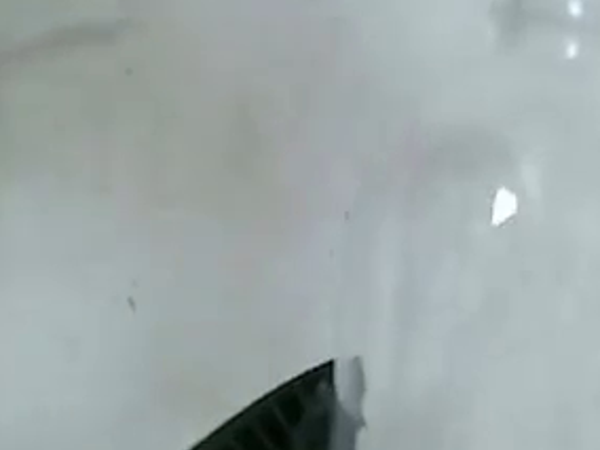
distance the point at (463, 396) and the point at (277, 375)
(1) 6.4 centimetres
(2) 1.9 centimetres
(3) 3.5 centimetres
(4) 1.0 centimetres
1

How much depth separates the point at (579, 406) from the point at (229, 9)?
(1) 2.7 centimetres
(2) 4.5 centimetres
2

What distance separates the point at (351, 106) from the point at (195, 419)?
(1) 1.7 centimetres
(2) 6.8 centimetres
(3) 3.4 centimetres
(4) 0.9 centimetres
2

